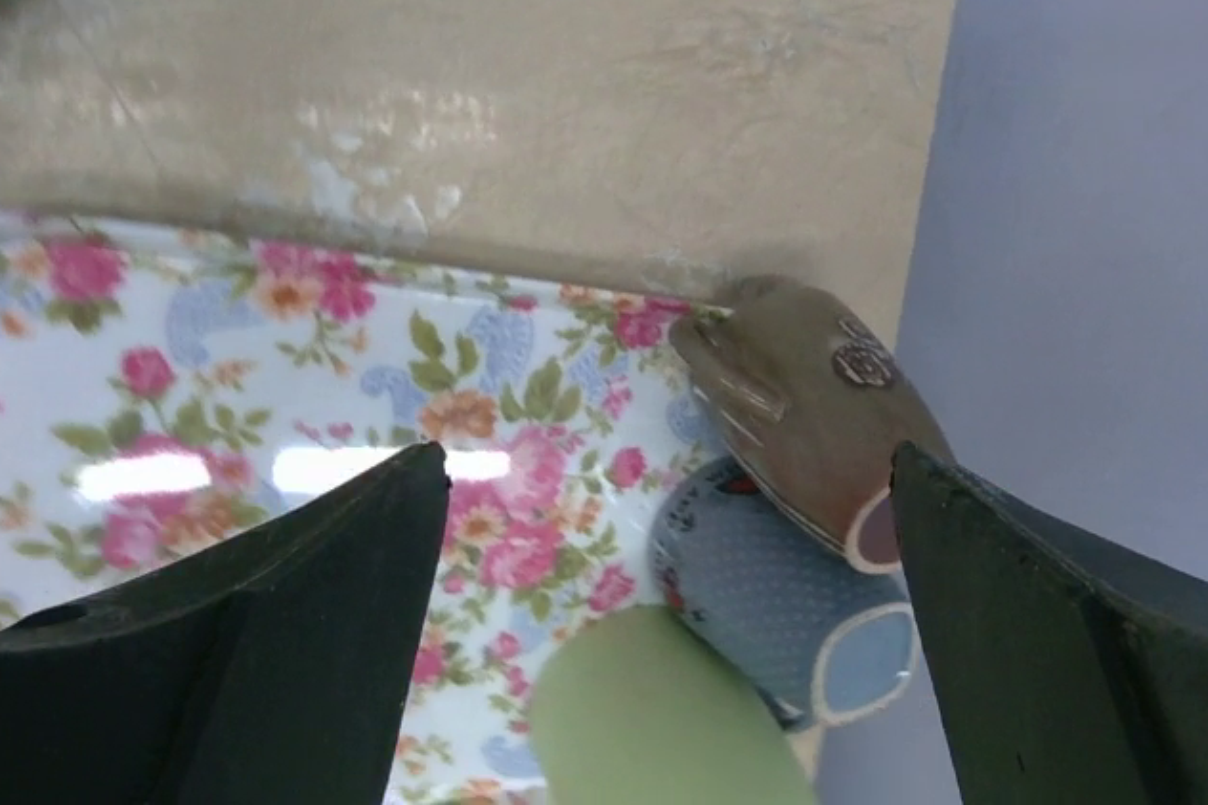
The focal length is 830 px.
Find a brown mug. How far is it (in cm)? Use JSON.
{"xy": [803, 389], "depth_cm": 25.6}
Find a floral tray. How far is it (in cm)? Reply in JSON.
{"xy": [161, 375], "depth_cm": 22.8}
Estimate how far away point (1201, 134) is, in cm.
26.5
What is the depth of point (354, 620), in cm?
10.4
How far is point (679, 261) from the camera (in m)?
0.294
